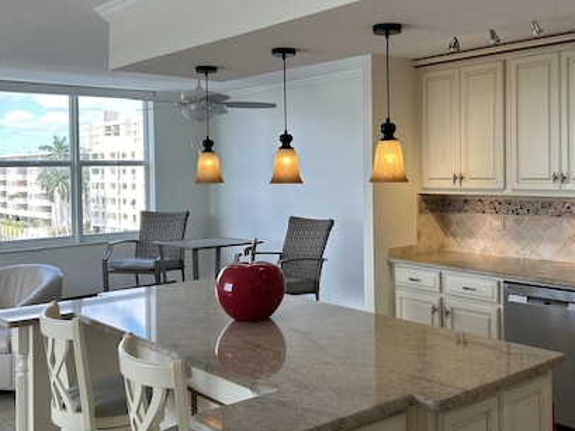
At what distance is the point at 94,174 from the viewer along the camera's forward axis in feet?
24.9

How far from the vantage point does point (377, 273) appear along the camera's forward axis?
4.51 meters

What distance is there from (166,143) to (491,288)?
495 cm

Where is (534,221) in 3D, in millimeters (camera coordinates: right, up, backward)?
(1654, -39, -4351)

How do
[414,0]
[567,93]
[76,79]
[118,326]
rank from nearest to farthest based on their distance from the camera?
[414,0], [118,326], [567,93], [76,79]

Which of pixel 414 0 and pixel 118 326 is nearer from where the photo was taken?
pixel 414 0

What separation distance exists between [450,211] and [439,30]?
229 centimetres

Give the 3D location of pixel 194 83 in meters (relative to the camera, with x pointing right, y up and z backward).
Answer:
(-1.02, 1.46, -7.34)

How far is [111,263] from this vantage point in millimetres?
6780

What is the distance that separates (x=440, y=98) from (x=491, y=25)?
1.87 meters

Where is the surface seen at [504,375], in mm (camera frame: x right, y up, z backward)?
(660, -487, -2019)

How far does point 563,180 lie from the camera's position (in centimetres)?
388

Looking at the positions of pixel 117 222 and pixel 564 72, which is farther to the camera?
pixel 117 222

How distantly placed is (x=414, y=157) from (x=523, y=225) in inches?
34.9

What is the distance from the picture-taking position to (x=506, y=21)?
2.63 m

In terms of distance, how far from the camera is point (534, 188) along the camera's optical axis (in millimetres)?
4032

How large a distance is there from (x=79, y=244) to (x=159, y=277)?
3.79 ft

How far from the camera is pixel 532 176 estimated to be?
4.04m

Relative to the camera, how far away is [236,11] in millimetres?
2924

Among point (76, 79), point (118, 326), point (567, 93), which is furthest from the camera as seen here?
point (76, 79)

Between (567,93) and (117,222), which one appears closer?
(567,93)

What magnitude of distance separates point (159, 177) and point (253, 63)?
4478 mm

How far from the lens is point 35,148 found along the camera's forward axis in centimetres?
714
